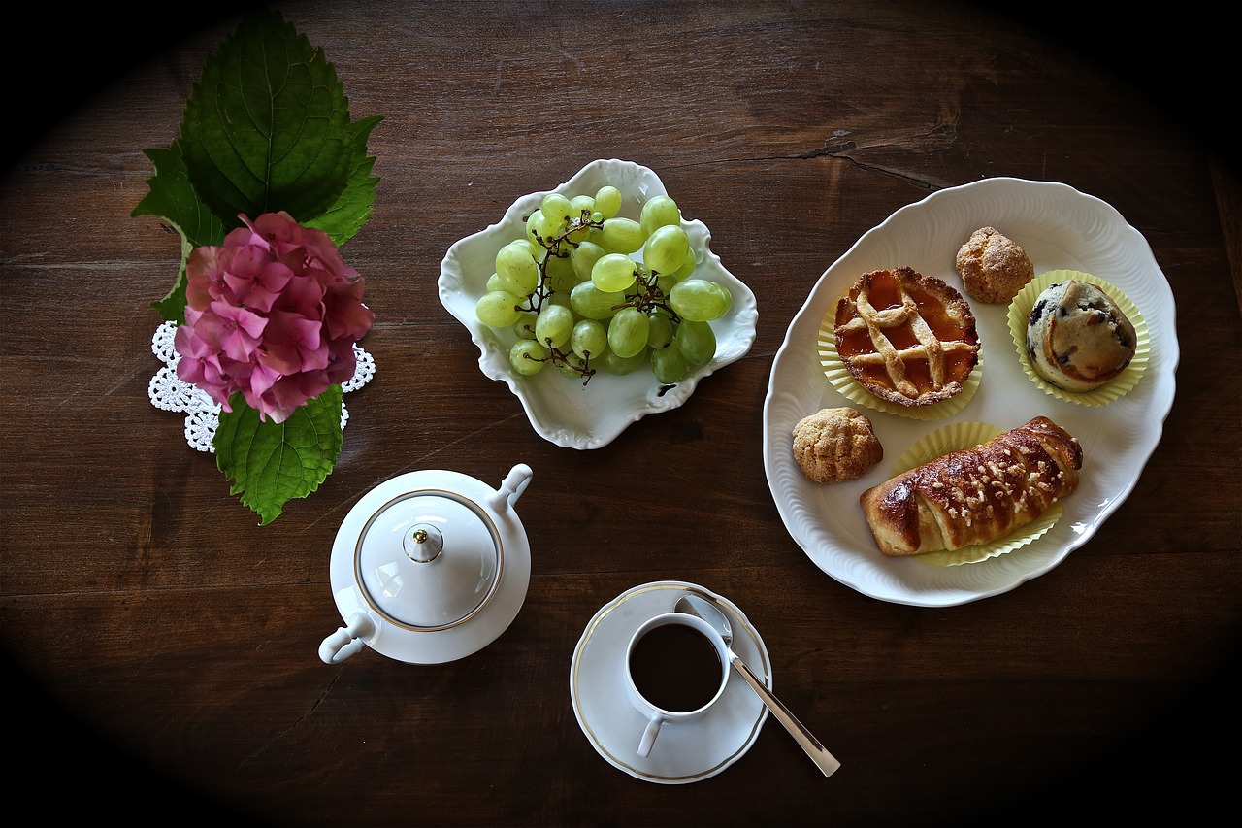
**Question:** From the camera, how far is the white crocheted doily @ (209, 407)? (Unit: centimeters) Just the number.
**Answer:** 63.4

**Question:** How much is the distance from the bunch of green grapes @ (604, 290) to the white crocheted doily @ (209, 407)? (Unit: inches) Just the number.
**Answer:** 10.4

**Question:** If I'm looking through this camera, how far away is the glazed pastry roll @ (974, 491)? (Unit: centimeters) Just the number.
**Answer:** 59.6

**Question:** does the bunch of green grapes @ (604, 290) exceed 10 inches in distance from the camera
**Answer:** yes

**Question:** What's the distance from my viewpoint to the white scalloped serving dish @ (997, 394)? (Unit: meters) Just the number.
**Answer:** 0.649

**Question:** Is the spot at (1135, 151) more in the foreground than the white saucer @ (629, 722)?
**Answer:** no

